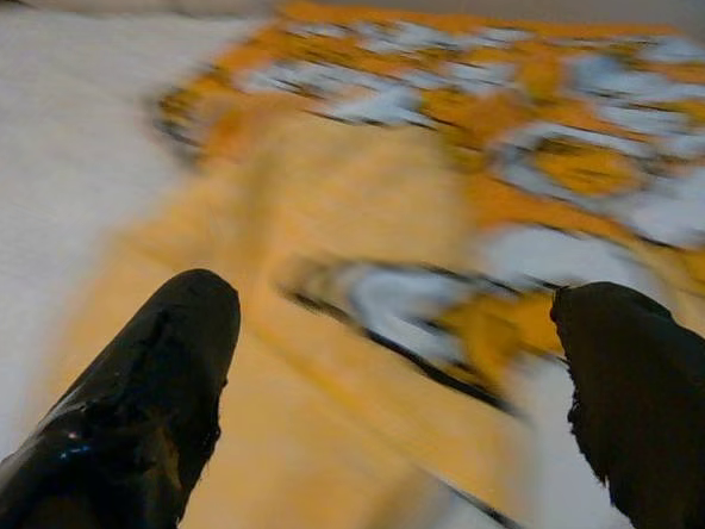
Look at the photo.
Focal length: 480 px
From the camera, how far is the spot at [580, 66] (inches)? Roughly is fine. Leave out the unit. 31
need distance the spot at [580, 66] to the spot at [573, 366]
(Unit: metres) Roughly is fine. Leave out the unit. 0.86
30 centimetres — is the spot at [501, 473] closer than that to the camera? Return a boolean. True
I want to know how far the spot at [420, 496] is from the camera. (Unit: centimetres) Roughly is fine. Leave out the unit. 20
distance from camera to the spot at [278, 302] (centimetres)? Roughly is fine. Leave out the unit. 27
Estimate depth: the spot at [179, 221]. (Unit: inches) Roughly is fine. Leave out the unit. 13
